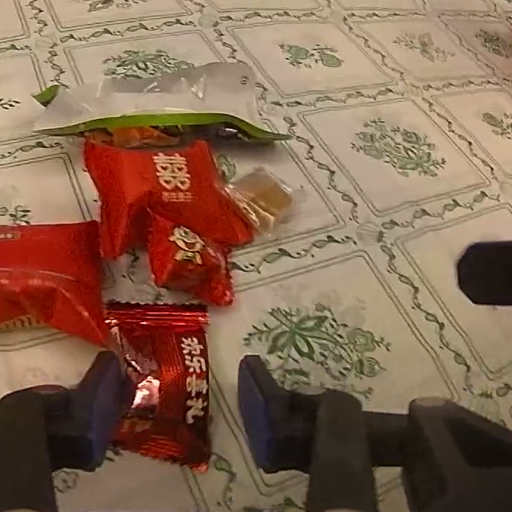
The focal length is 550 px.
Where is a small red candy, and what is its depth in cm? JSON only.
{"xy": [189, 257], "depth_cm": 17.9}
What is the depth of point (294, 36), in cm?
32.8
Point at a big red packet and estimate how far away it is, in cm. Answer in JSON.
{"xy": [9, 283], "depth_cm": 15.8}
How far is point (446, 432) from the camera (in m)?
0.080
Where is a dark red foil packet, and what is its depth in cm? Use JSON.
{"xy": [171, 394], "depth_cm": 15.2}
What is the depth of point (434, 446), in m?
0.075
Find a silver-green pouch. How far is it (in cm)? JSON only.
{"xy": [160, 102], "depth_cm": 23.3}
